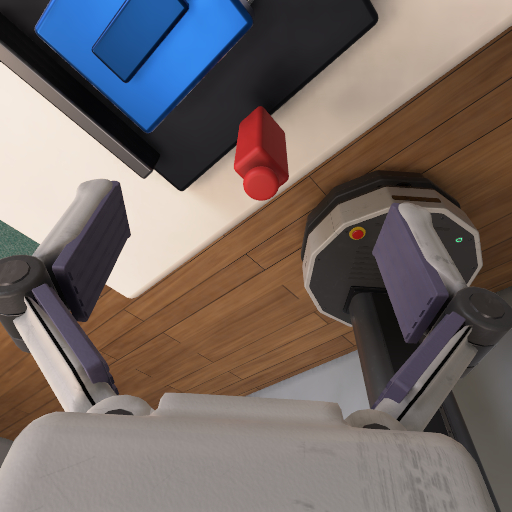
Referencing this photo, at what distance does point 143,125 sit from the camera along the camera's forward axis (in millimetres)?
287

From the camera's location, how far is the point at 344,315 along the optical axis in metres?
1.314

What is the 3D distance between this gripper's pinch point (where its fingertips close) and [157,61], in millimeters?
186

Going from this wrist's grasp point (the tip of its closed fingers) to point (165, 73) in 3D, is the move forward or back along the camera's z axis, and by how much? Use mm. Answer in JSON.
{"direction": "forward", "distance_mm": 125}

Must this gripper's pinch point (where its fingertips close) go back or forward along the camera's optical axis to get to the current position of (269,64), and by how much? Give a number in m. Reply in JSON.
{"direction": "forward", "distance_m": 0.175}

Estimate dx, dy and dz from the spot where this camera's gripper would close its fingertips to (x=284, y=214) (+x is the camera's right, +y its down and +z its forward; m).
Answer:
(0.107, -0.140, 1.197)

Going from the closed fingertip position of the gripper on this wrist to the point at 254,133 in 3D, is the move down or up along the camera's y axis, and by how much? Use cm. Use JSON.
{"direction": "up", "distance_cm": 7.3}

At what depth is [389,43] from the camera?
1.027 feet

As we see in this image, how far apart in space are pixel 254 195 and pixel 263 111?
0.287 ft

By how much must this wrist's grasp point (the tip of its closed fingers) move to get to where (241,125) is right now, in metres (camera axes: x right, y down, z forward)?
(-0.012, -0.092, 0.156)

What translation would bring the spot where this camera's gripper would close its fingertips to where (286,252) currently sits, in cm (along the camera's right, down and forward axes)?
(12.5, 0.0, 132.1)

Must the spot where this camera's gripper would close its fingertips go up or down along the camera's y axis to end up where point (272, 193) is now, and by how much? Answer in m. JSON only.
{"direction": "up", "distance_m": 0.027}

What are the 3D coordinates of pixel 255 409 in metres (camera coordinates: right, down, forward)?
(0.000, 0.026, 0.061)

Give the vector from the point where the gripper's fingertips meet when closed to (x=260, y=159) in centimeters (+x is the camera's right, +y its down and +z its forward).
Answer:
(0.3, -5.0, 10.3)

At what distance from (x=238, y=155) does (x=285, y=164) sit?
0.113ft

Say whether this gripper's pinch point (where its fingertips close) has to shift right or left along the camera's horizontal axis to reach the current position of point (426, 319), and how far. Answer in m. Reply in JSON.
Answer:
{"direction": "right", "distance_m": 0.050}

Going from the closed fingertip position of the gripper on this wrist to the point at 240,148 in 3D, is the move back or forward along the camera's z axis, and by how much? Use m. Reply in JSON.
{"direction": "forward", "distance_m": 0.121}

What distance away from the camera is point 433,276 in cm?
10.2

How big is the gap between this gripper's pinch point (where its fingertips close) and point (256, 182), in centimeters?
10.2

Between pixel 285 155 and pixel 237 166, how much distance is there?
0.150ft
